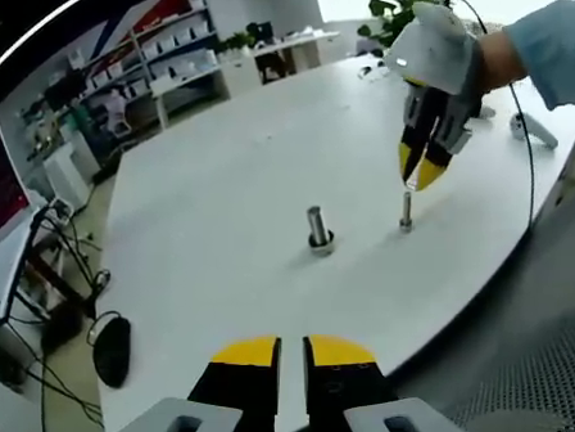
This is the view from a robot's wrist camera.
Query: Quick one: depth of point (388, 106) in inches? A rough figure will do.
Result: Roughly 27 in.
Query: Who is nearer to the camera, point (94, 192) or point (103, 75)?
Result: The closer one is point (94, 192).
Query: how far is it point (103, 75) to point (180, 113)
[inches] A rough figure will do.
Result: It's about 78 in.
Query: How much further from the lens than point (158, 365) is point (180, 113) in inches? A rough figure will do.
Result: 155 in more distance.
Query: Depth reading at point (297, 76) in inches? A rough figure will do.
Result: That's 47 in.
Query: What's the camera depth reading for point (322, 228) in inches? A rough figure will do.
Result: Approximately 14 in.
